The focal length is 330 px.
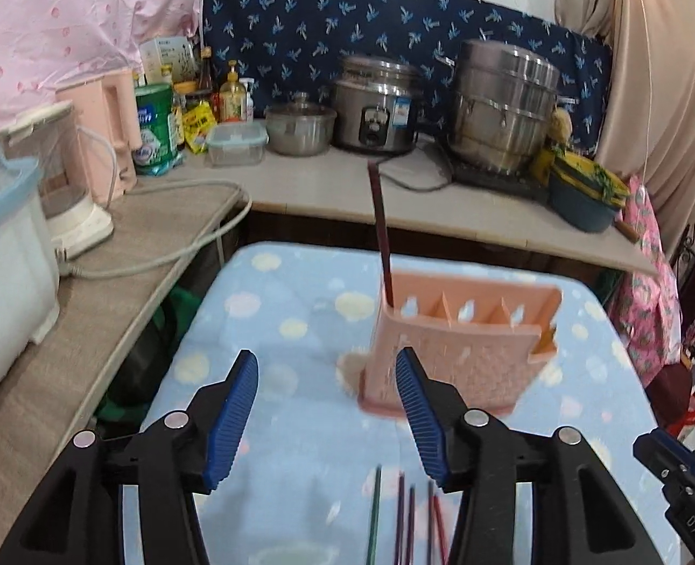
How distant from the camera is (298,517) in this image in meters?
0.238

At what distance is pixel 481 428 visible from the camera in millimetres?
73

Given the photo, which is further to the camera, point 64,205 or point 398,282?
point 64,205

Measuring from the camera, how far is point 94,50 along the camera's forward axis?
42.8cm

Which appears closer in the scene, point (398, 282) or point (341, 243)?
point (398, 282)

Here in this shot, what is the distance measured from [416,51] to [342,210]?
0.689 meters

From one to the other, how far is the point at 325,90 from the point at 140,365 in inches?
38.66

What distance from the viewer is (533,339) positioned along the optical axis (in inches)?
9.69

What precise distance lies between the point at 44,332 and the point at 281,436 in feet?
0.982

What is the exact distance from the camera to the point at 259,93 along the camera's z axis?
1014mm

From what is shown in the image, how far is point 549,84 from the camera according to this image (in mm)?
574

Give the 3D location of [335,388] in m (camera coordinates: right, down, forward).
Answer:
(-0.012, 0.117, 0.352)

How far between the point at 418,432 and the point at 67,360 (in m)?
0.351

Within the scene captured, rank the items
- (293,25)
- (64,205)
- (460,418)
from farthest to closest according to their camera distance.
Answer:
(293,25)
(64,205)
(460,418)

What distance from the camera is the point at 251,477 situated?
0.262m

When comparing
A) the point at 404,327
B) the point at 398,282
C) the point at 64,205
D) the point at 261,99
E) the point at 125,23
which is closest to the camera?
the point at 404,327

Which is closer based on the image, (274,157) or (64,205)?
(64,205)

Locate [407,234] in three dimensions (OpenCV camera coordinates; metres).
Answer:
(0.118, -0.092, 0.632)

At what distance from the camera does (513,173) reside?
0.735m

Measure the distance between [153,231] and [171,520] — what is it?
486 millimetres

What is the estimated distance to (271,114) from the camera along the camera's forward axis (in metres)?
0.726

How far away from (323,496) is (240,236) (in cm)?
61.2

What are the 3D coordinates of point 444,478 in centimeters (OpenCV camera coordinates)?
(2.4, 4.6, 6.6)
